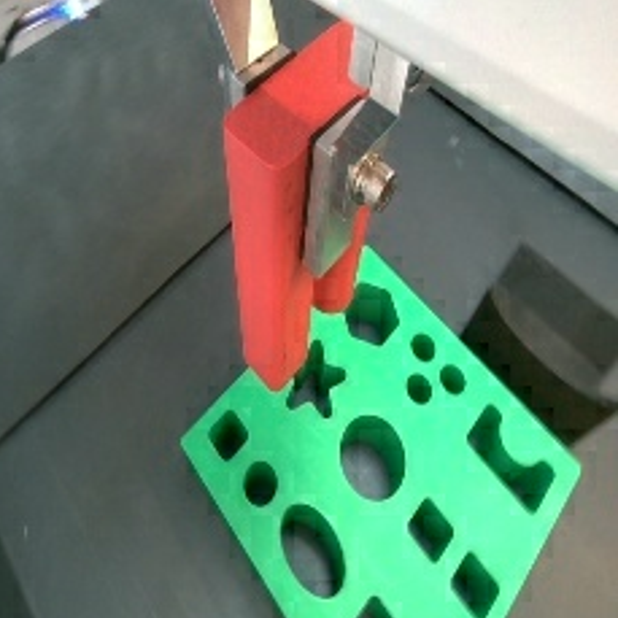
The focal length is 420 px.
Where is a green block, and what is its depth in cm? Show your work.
Pixel: (441, 551)
Edge pixels: (274, 593), (495, 379)
Size in pixels = sqrt((495 - 274)^2 + (593 - 379)^2) = 308 px
Physical size: about 23.0 cm
Distance = focal length * physical size / size in pixels = 420 * 23.0 / 308 = 31.4 cm
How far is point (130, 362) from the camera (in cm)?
43.3
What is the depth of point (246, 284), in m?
0.17
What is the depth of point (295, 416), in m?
0.36
